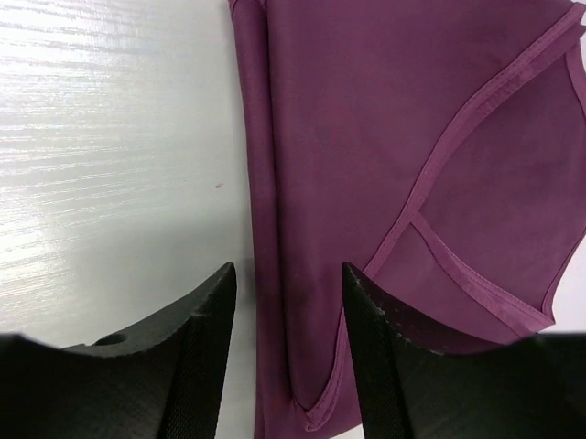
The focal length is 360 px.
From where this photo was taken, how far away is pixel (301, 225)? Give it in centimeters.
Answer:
Around 16 cm.
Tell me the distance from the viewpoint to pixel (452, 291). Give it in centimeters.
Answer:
23 cm.
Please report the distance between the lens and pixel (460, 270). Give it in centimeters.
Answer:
The depth is 23 cm.
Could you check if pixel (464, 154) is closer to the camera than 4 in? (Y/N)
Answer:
N.
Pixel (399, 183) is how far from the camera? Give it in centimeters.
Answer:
It's about 19 cm away.
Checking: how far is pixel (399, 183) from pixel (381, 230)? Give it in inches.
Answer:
1 in or so.
